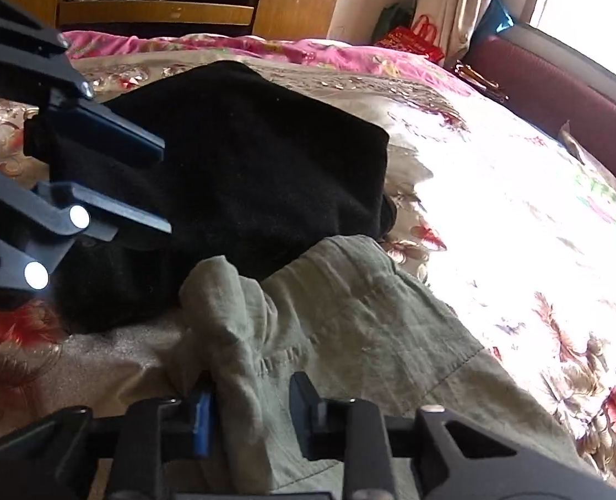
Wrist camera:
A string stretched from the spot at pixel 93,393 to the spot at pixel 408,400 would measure 5.5in.
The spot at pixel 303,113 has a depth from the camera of 11.5in.
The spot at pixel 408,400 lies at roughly 6.6in from the camera.
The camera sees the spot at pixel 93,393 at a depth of 6.1in.
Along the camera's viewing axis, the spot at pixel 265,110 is 11.5in out.
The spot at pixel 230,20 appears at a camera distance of 46.6in.
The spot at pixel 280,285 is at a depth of 7.5in.
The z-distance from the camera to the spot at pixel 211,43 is 28.6in.
